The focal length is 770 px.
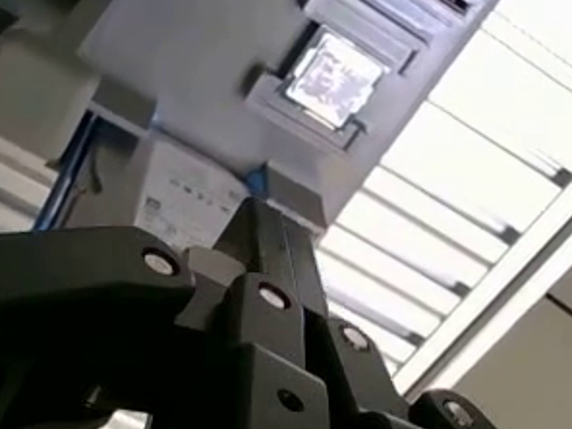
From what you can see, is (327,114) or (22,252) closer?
(22,252)

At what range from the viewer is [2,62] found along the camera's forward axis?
20.9 cm

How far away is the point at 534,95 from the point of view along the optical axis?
37.4 centimetres

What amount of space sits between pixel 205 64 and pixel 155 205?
81 millimetres

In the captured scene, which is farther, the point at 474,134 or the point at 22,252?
the point at 474,134

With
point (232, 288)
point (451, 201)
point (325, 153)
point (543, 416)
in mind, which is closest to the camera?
point (232, 288)

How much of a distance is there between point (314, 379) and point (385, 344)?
349mm

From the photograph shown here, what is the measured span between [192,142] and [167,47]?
47 mm

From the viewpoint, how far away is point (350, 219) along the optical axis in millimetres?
400

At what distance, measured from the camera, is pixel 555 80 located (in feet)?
1.22

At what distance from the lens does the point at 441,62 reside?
1.173 feet

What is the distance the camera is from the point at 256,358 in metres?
0.10

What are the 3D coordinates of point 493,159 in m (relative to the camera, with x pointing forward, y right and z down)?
(0.389, 0.102, -0.027)

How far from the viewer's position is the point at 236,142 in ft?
1.21

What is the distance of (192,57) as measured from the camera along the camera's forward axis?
0.35m

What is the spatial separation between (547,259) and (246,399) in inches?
14.18

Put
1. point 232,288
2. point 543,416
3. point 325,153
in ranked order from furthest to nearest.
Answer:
point 543,416, point 325,153, point 232,288

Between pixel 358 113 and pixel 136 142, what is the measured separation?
0.10 m

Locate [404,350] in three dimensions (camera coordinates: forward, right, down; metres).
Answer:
(0.442, 0.068, 0.079)

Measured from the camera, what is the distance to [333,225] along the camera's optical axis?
401 mm

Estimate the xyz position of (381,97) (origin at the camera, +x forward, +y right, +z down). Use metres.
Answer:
(0.359, 0.043, -0.053)

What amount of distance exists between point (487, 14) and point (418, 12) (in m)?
0.03

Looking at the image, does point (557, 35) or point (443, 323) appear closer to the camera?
point (557, 35)
